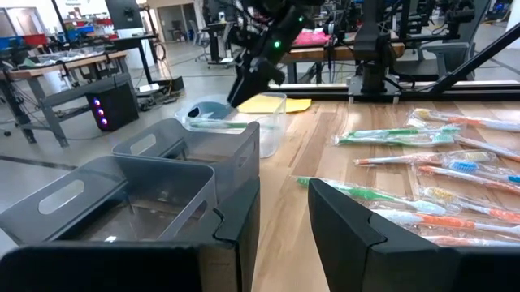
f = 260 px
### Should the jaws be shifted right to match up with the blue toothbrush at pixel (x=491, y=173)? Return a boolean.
true

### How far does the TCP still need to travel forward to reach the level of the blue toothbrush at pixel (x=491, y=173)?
around 0.246 m

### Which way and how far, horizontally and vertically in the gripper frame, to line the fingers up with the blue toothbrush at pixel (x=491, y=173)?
right: 0.322 m / down: 0.107 m

